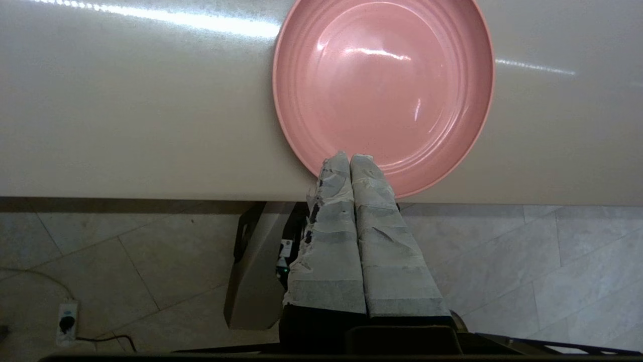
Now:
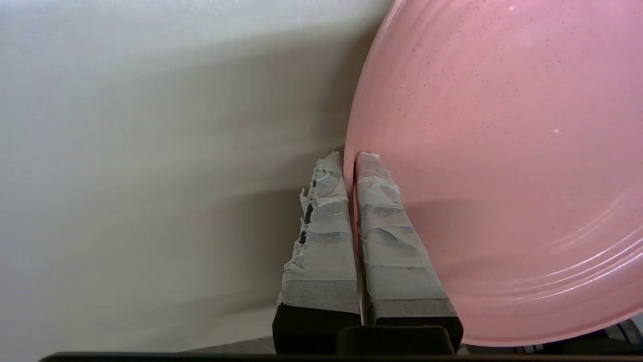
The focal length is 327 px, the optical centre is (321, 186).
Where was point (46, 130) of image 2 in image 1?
[123, 20]
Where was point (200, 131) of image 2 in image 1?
[202, 45]
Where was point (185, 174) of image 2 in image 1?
[186, 65]
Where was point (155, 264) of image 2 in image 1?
[148, 118]
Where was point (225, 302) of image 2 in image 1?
[181, 158]
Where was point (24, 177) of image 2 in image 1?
[97, 40]
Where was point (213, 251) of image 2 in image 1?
[185, 118]
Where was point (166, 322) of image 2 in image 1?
[137, 165]
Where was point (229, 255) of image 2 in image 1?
[194, 124]
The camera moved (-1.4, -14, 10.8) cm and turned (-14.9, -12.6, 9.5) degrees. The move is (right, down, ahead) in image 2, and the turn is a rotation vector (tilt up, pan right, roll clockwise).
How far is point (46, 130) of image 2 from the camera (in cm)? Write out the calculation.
Match in image 1: (123, 20)
Lens distortion: small
Without the rotation = (123, 20) rotated by (14.9, 12.6, -9.5) degrees = (156, -42)
Disparity in y = -42 - 130 = -172 px
Pixels from centre = -42 - 186 = -228 px
Depth = (focal length * move down - pixels from centre * move ahead) / disparity = (327 * (-14) - (-228) * 10.8) / (-172) = (-4578 - (-2462.4)) / (-172) = -2115.6 / (-172) = 12.3 cm
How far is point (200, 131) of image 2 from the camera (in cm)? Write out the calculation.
Match in image 1: (202, 45)
Lens distortion: small
Without the rotation = (202, 45) rotated by (14.9, 12.6, -9.5) degrees = (237, -38)
Disparity in y = -38 - 131 = -169 px
Pixels from centre = -38 - 186 = -224 px
Depth = (focal length * move down - pixels from centre * move ahead) / disparity = (327 * (-14) - (-224) * 10.8) / (-169) = (-4578 - (-2419.2)) / (-169) = -2158.8 / (-169) = 12.8 cm
